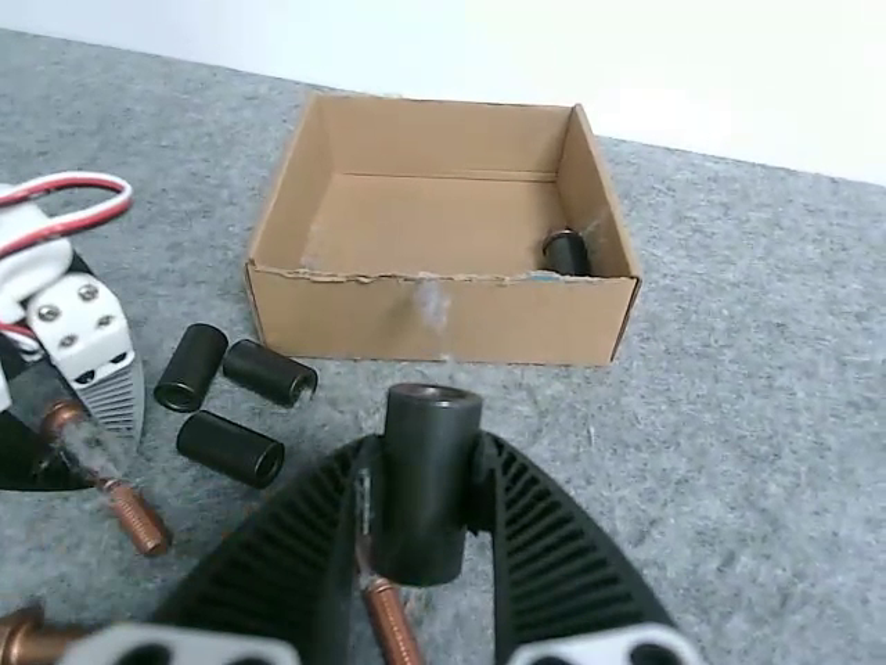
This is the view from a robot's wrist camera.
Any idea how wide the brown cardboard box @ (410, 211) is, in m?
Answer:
about 0.149 metres
